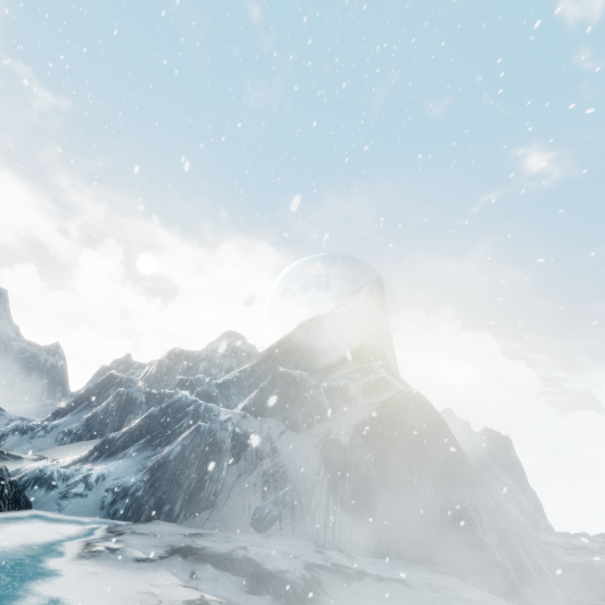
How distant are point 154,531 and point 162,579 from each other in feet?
14.1

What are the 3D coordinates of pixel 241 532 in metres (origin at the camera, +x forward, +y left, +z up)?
(15.82, 2.67, -10.33)

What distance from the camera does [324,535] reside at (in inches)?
644

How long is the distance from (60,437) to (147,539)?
18680mm

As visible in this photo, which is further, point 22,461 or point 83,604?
point 22,461

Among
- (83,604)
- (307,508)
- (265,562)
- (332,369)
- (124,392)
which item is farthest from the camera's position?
(332,369)

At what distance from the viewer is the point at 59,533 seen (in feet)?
39.8

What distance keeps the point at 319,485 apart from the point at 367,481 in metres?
2.94

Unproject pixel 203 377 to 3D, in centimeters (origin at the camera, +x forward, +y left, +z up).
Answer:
(3903, 1043, -840)

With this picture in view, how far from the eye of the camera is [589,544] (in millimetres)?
39849

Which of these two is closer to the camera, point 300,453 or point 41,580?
point 41,580

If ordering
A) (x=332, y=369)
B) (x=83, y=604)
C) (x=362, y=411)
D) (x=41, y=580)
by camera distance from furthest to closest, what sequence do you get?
1. (x=332, y=369)
2. (x=362, y=411)
3. (x=41, y=580)
4. (x=83, y=604)

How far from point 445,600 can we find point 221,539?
798 cm

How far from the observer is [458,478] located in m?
22.0

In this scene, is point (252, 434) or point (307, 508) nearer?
point (307, 508)

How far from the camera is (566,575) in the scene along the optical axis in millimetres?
23598

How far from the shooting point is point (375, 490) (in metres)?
19.7

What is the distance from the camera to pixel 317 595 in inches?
385

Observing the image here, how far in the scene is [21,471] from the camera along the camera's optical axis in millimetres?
14896

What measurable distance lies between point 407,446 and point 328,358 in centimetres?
2181

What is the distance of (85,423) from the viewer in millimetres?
27488

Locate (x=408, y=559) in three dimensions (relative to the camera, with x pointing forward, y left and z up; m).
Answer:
(16.88, -5.15, -12.58)

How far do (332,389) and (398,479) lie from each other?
969cm
